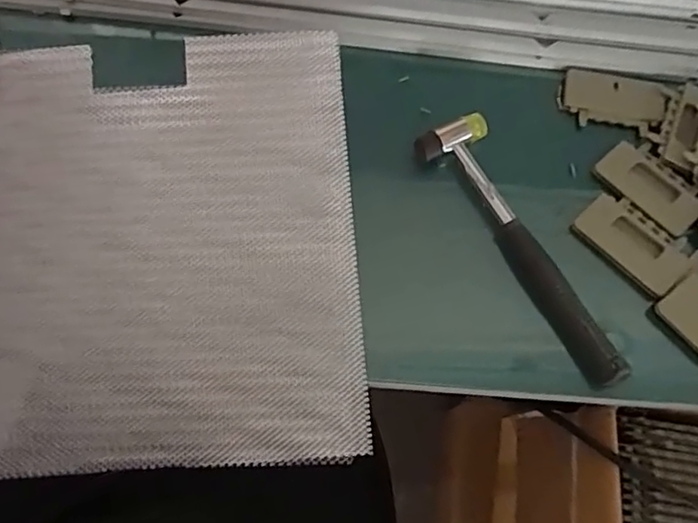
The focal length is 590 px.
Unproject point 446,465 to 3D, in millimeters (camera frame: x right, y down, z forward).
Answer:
(163, 343, 1020)

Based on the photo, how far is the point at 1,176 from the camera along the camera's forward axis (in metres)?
0.46

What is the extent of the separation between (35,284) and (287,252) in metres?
0.20

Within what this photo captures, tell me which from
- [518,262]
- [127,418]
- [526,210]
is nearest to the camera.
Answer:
[127,418]

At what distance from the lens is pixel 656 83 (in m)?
0.54

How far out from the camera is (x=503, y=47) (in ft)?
1.78

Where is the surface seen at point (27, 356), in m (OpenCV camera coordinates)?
(-0.242, 0.071, 0.436)

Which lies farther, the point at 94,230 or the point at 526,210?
the point at 526,210

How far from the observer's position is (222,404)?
17.01 inches

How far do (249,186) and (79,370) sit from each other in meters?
0.19

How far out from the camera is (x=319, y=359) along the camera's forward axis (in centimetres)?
44.1

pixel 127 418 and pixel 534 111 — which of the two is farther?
pixel 534 111

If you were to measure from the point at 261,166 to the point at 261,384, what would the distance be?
16.6cm

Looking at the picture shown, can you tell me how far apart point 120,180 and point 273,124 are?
0.419 ft

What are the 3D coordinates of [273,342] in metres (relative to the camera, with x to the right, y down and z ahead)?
(-0.057, 0.060, 0.442)

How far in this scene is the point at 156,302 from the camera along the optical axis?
1.447 ft

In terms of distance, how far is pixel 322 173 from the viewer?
455 millimetres

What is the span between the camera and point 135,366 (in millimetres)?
436

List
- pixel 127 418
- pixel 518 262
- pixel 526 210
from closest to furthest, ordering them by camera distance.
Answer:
pixel 127 418 → pixel 518 262 → pixel 526 210

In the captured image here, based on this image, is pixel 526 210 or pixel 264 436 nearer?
pixel 264 436

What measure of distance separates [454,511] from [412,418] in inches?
6.34

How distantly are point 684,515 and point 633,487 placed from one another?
3.5 centimetres

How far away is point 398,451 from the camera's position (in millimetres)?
1059
